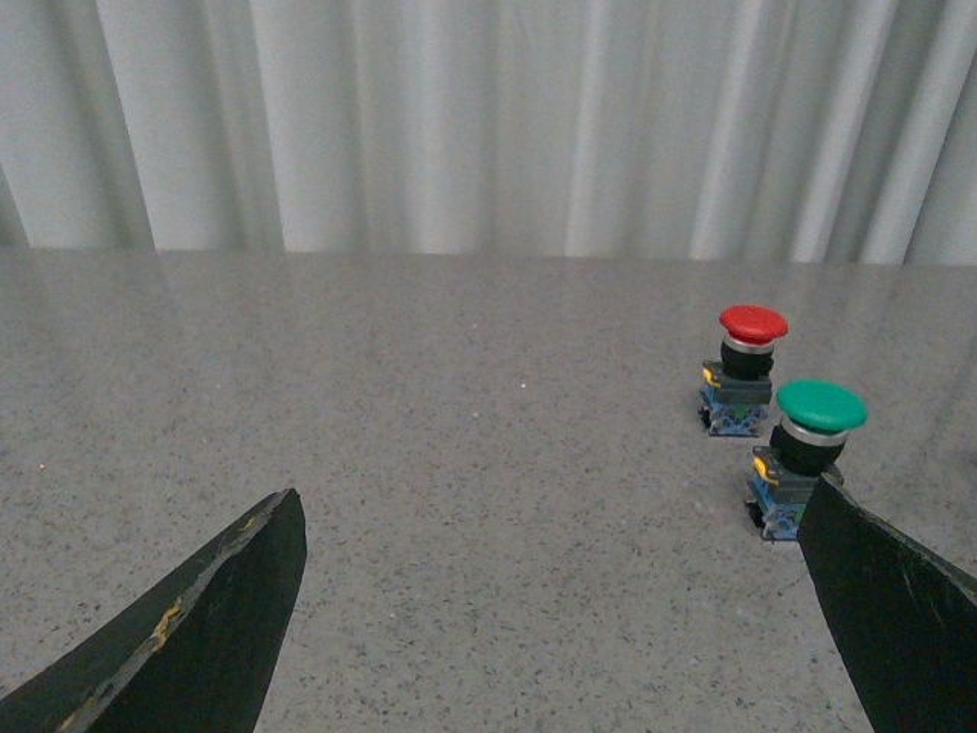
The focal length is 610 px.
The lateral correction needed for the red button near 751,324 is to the right.
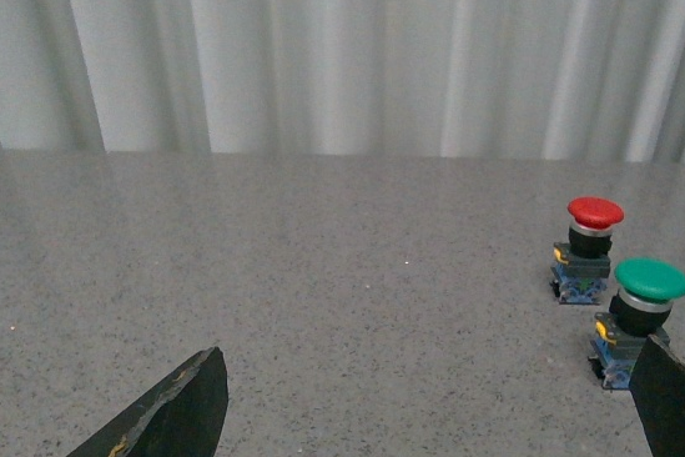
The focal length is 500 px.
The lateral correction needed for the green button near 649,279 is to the right.
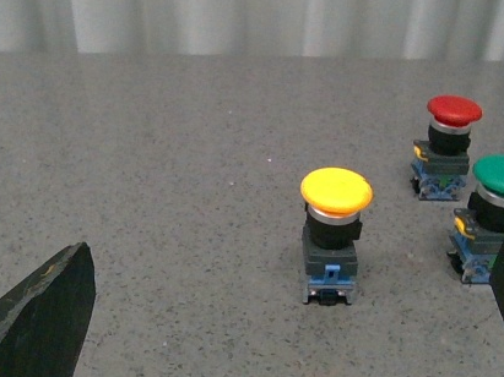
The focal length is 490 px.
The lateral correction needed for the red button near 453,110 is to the right.
